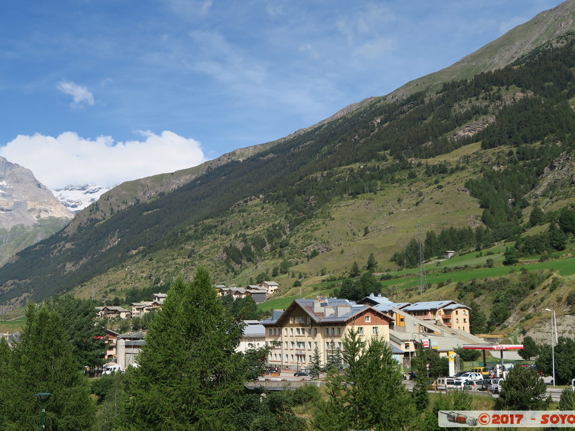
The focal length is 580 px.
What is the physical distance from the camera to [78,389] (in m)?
50.1

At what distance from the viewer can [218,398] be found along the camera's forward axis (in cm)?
3694

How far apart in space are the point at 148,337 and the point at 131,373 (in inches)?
129

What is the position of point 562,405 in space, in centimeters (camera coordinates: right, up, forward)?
(1871, -1298, 4071)

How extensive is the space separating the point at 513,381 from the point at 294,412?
71.7 feet

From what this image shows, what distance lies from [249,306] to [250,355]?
8.00 m

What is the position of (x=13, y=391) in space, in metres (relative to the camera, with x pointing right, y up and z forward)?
(-23.76, -15.35, 48.75)

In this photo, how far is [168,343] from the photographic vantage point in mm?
38806

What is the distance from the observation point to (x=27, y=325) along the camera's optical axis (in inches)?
2106

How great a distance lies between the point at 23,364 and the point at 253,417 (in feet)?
77.5

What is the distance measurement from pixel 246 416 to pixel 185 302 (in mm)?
8805

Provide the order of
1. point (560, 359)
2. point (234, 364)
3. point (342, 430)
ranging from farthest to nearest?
point (560, 359), point (234, 364), point (342, 430)

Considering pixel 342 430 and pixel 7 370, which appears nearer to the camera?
pixel 342 430

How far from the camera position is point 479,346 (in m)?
72.8

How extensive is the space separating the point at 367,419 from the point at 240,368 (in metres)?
10.3

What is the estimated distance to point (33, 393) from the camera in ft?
156

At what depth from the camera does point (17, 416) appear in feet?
158

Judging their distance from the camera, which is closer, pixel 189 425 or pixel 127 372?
pixel 189 425

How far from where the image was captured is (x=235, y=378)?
3903 cm

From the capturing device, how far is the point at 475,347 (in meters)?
73.6

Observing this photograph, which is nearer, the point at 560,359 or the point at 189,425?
the point at 189,425

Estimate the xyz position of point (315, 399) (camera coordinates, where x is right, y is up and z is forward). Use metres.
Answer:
(2.81, -18.50, 58.25)

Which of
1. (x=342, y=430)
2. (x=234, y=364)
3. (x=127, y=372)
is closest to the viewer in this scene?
(x=342, y=430)
